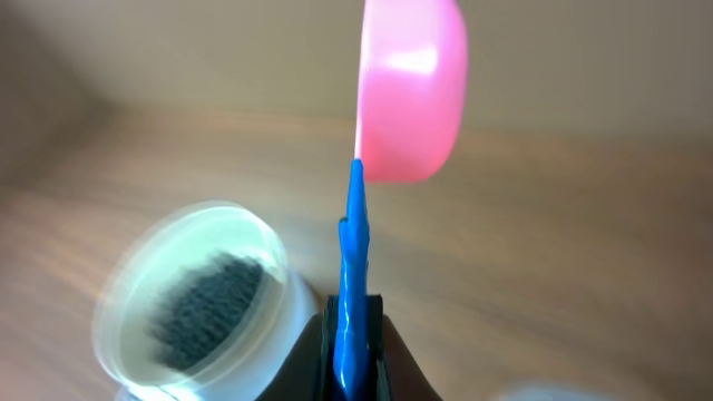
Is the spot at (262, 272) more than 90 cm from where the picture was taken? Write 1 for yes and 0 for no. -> 0
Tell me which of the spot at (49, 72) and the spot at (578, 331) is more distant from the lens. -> The spot at (49, 72)
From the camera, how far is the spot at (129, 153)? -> 69.9 cm
